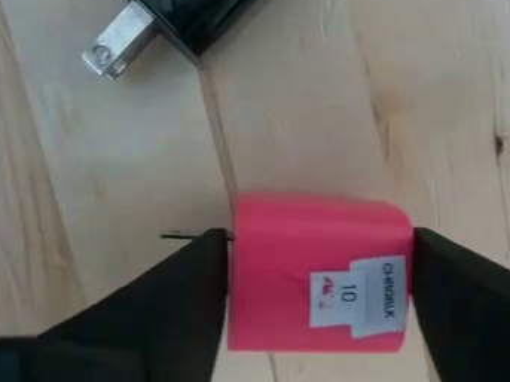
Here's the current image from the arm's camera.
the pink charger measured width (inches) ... 1.5
